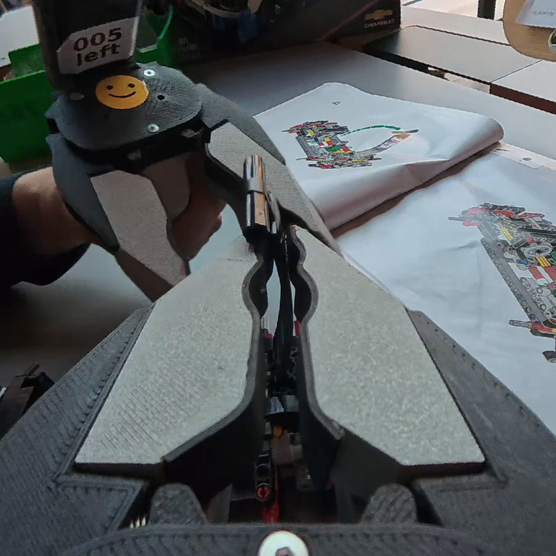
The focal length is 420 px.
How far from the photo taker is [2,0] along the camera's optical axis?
2.567 m

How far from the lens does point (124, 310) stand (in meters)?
0.320

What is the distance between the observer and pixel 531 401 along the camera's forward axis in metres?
0.204

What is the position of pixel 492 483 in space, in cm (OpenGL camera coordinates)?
(3.2, -3.0, -6.2)

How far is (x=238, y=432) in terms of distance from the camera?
70 mm

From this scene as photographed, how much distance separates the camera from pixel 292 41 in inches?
27.78

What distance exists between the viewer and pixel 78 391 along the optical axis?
0.076m

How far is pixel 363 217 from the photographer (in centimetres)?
33.2

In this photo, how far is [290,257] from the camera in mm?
125

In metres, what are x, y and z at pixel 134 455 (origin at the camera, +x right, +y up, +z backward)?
(-0.022, -0.027, -0.066)

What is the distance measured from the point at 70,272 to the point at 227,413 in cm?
34.7

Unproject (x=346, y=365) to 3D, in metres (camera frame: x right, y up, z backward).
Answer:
(0.013, -0.017, -0.082)

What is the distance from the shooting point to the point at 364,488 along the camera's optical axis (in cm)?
7.0
